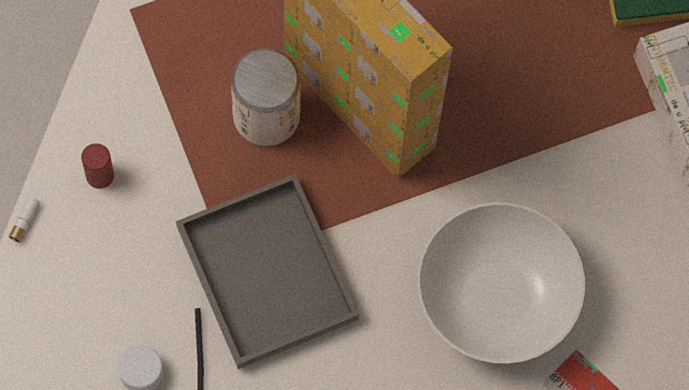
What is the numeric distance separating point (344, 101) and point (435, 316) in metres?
0.254

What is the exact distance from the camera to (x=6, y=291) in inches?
97.03

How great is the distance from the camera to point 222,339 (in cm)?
245.3

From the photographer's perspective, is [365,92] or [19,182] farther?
[19,182]

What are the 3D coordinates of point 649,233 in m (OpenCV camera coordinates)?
(0.334, 0.042, 2.504)

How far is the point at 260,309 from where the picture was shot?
2.458 meters

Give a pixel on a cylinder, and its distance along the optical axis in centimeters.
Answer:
[97,166], 244.8 centimeters

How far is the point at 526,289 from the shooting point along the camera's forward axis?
247.5cm

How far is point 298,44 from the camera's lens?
2472 millimetres

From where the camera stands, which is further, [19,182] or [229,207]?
[19,182]

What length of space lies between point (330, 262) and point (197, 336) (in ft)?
0.536

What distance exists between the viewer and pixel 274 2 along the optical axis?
2.580 metres

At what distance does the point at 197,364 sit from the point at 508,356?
0.331m

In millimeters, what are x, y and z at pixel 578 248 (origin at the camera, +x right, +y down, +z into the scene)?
(255, 58, 2496)

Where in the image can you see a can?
[266, 97]

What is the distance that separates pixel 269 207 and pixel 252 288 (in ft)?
0.307

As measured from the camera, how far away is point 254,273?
2472mm

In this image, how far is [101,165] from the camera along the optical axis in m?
2.448
